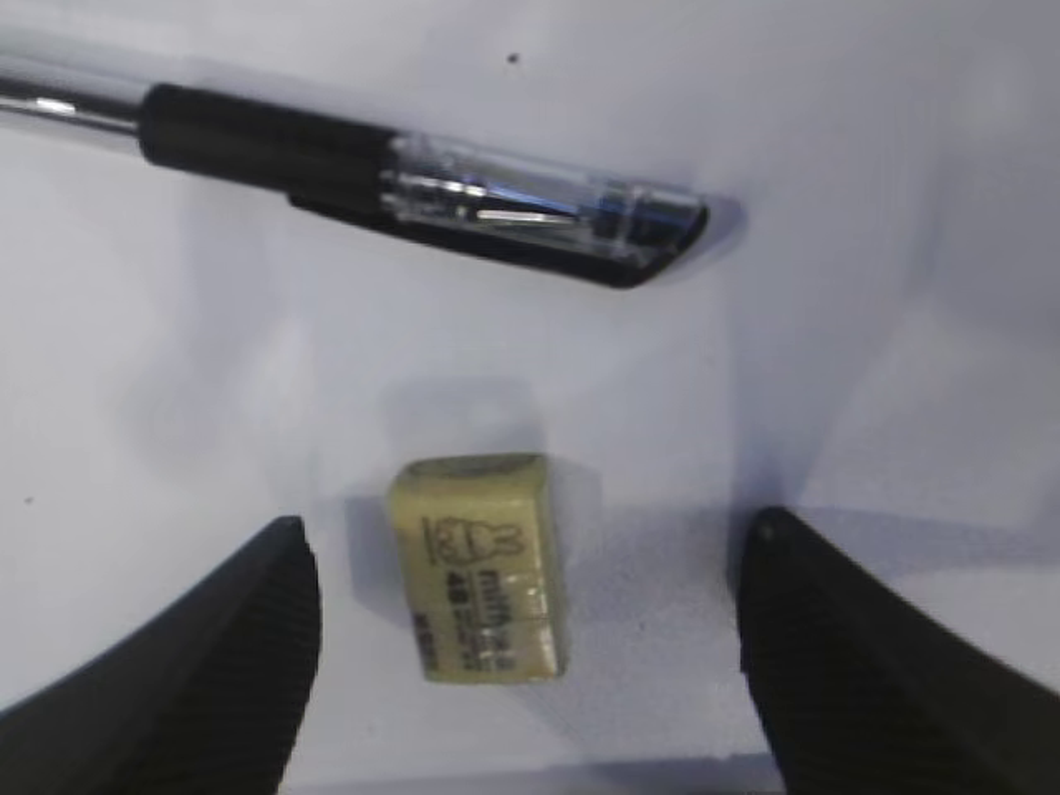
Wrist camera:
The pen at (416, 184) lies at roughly 9.7 cm from the camera.
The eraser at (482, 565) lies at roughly 11.2 cm from the camera.
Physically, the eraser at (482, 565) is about 3.3 cm in length.
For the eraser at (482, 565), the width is 2.2 cm.
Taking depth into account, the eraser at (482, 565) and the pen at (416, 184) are 5.2 cm apart.
